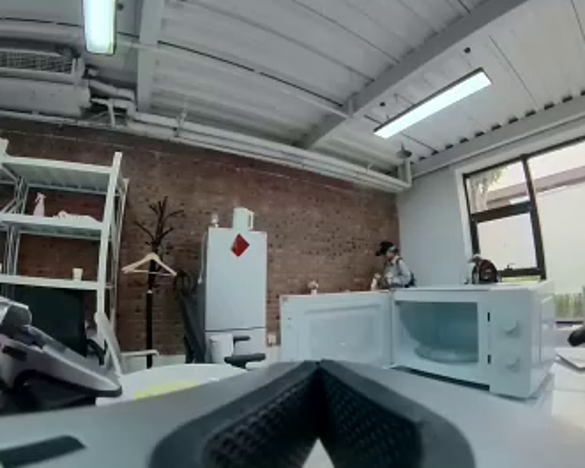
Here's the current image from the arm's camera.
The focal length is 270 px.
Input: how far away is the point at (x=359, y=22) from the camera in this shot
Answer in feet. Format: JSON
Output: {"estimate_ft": 5.0}
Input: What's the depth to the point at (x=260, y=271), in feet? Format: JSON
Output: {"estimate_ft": 7.3}
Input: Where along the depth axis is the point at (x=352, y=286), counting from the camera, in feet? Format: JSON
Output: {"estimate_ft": 11.0}
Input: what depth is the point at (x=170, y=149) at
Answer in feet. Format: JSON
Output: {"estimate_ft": 8.5}
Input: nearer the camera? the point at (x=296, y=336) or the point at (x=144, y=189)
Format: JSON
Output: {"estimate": "point at (x=296, y=336)"}
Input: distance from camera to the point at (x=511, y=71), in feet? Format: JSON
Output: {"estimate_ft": 5.5}
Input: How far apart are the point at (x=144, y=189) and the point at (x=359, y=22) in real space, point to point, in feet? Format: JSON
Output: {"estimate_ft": 7.7}
